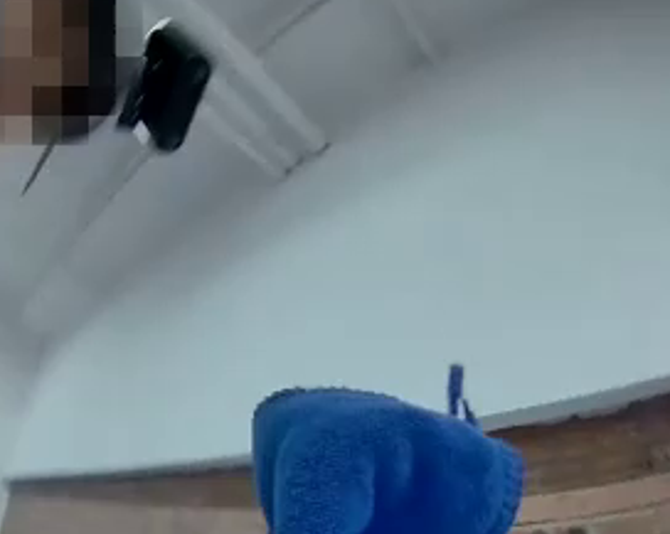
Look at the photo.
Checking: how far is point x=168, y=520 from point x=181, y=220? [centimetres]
Just about 199.6 centimetres.
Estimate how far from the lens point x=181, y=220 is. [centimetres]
I'd say 255.6 centimetres.
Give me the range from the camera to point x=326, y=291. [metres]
I'd estimate 1.156 metres.
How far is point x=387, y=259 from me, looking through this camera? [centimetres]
108.8 centimetres or so.
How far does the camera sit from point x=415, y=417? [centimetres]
10.4 centimetres.
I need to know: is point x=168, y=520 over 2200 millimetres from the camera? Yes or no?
No
